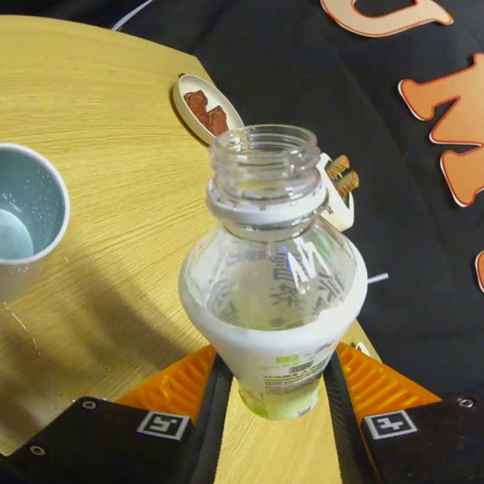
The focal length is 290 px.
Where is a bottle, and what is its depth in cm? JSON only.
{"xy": [273, 272], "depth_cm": 7.9}
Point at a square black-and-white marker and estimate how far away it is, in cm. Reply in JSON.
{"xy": [392, 424], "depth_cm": 6.3}
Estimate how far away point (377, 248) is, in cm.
69.3
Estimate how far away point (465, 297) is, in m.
0.656
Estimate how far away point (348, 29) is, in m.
0.552
